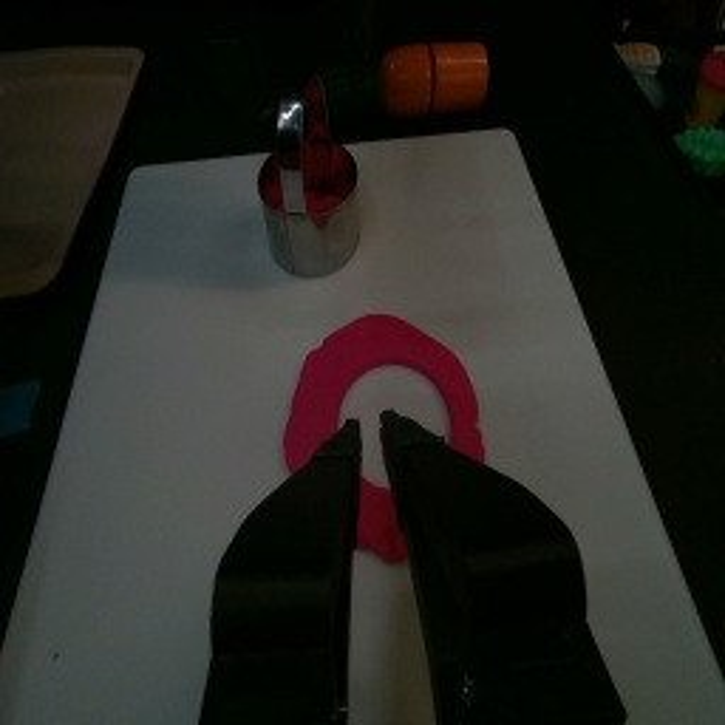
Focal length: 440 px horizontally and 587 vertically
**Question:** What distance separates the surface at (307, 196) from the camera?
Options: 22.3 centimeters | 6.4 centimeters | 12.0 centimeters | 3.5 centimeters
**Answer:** 22.3 centimeters

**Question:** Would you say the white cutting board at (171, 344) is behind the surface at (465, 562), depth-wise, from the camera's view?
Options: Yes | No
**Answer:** Yes

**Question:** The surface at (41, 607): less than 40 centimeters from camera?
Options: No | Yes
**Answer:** Yes

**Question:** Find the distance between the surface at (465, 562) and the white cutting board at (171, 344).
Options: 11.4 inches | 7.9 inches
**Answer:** 7.9 inches

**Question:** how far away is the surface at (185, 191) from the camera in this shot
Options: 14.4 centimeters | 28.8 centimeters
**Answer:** 28.8 centimeters

